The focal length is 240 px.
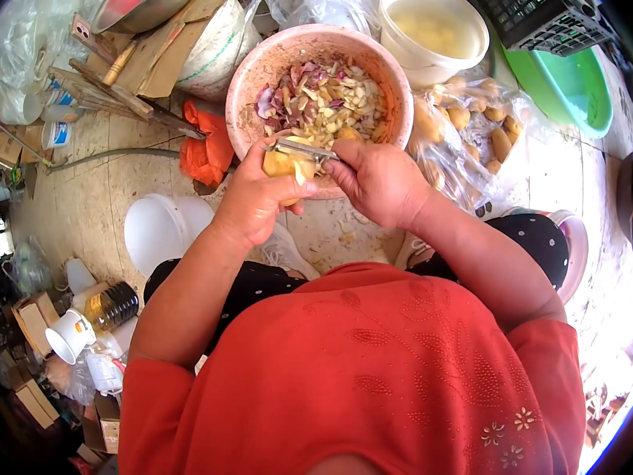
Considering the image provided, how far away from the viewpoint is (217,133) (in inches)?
23.51

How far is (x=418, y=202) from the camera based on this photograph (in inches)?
8.82

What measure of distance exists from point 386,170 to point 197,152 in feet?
2.064

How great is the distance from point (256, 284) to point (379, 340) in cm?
31.6

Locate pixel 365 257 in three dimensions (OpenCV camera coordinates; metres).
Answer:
(0.138, 0.056, 0.682)

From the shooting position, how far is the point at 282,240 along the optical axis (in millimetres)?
644

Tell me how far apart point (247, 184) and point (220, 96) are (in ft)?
1.707

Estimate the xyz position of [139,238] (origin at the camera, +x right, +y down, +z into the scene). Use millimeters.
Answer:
(-469, 9, 526)

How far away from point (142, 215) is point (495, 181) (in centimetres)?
88.3

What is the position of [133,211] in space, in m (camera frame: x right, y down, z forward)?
(-0.481, -0.065, 0.509)

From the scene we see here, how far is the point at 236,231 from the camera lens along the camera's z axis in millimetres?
232

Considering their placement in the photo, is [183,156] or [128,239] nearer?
[128,239]

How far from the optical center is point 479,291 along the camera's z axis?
206 mm

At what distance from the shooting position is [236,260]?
0.253 meters

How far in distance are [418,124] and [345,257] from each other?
16.17 inches

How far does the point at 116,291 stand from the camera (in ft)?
2.464

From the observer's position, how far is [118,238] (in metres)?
0.783

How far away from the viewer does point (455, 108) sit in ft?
1.626

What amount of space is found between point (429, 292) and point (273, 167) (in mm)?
195
